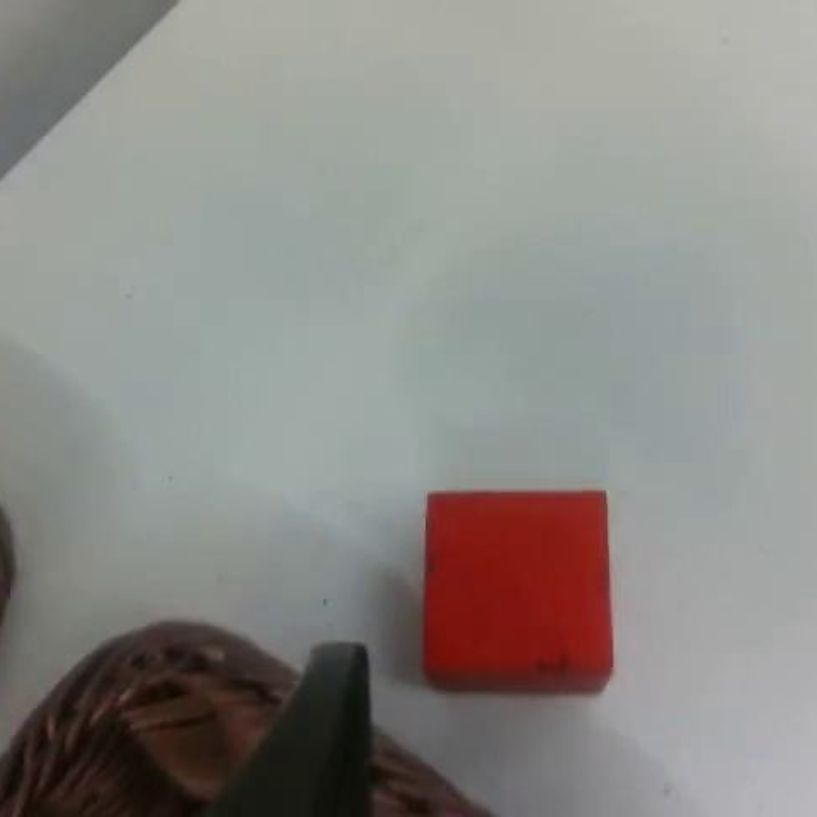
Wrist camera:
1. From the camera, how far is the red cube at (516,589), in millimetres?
It's 269 millimetres away.
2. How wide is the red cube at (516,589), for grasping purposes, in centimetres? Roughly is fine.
Probably around 5 centimetres.
